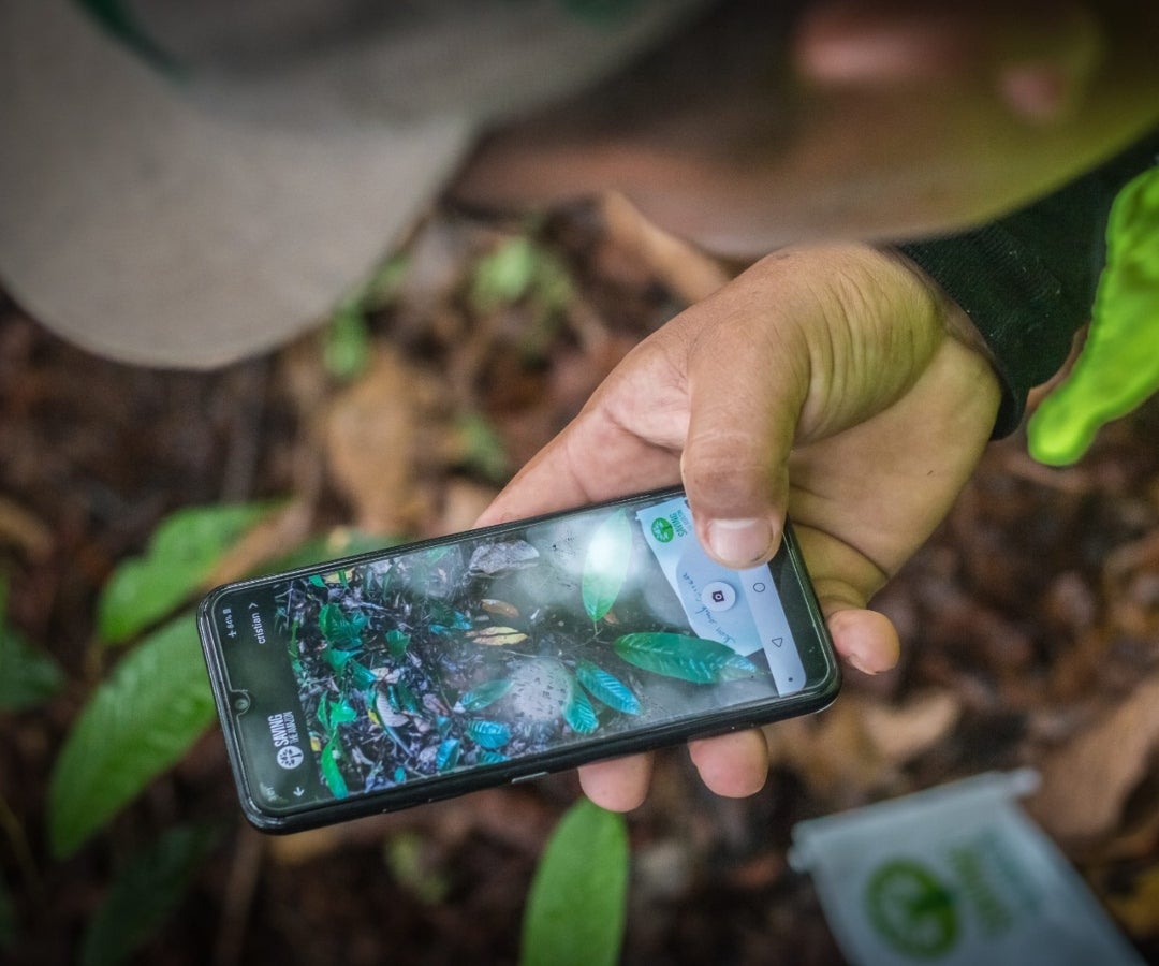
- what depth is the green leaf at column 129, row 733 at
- Approximately 18.4 in.
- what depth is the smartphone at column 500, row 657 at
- Approximately 16.2 in.
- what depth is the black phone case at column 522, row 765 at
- Approximately 16.0 in.
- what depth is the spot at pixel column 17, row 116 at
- Approximately 9.6 in.
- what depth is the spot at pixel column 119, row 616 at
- Approximately 19.5 in.
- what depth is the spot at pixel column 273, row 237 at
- Approximately 9.4 in.
